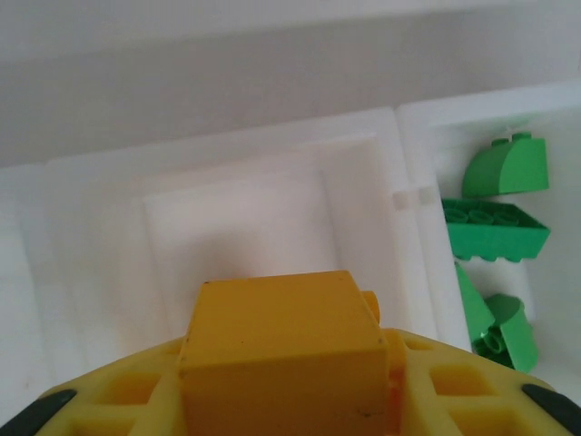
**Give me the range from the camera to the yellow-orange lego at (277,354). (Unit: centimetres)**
The camera is 6.5 cm from the yellow-orange lego at (277,354).

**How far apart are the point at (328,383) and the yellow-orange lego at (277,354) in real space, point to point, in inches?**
My estimate is 0.4 in.

